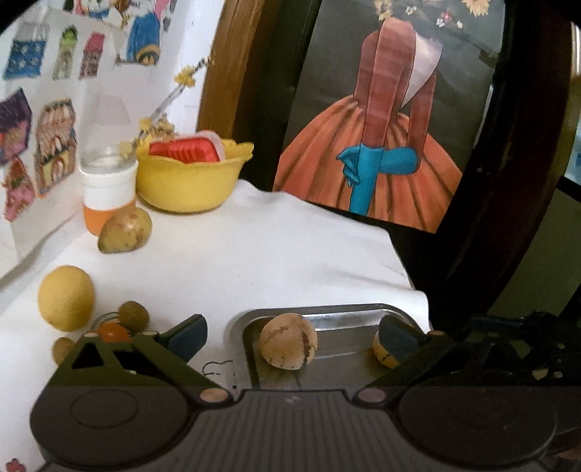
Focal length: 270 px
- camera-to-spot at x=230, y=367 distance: 20.6 centimetres
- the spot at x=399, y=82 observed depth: 60.8 centimetres
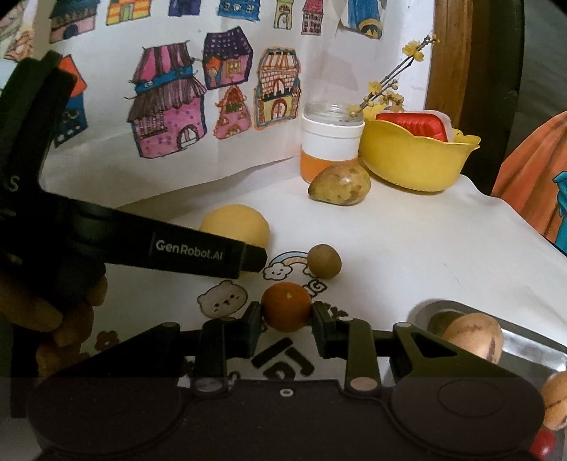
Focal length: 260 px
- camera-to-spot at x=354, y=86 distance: 36.7 centimetres
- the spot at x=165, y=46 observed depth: 16.8 centimetres
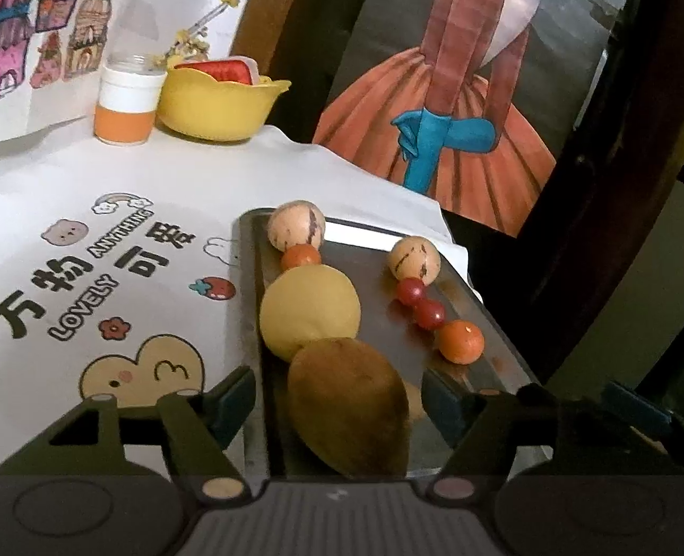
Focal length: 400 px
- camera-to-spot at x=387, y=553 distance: 4.5 centimetres
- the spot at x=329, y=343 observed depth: 16.9 centimetres
